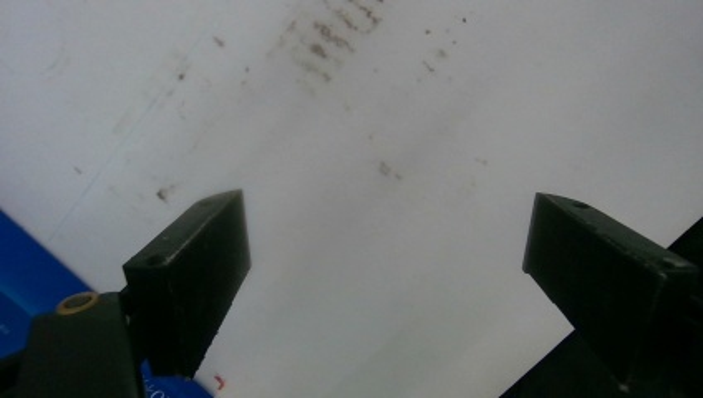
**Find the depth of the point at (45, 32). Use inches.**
roughly 8.7 in

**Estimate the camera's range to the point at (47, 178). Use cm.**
roughly 23.6 cm

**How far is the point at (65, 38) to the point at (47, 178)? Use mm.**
roughly 90 mm

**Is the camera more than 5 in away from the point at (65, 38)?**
yes

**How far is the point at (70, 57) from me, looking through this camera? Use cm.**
roughly 22.3 cm

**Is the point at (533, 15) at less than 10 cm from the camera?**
no

